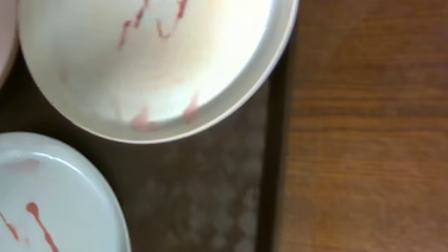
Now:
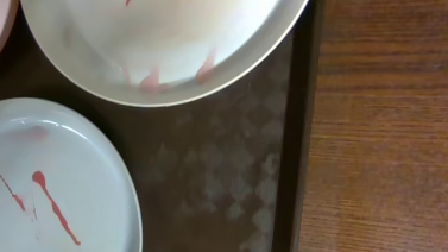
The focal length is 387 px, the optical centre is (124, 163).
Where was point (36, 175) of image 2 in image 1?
[29, 205]
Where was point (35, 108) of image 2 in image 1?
[30, 142]
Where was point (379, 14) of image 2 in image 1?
[344, 65]
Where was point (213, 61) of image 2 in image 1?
[197, 102]
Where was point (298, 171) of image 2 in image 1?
[276, 205]
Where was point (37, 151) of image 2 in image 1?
[31, 182]
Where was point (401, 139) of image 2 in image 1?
[367, 176]
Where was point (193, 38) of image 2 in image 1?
[179, 81]
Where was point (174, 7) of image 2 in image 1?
[162, 53]
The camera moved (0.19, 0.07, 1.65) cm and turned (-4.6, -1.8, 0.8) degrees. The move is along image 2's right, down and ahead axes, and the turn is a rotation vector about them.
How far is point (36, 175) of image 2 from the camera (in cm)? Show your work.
In image 1: (29, 205)
Lens distortion: small
Without the rotation = (29, 205) rotated by (4.6, 1.8, -0.8) degrees = (43, 175)
Disparity in x = 43 − 36 = 7 px, too small to triangulate
Depth ≈ 27.3 cm
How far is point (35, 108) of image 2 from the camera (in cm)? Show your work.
In image 1: (30, 142)
Lens distortion: small
Without the rotation = (30, 142) rotated by (4.6, 1.8, -0.8) degrees = (42, 112)
Disparity in x = 42 − 35 = 7 px, too small to triangulate
Depth ≈ 26.7 cm
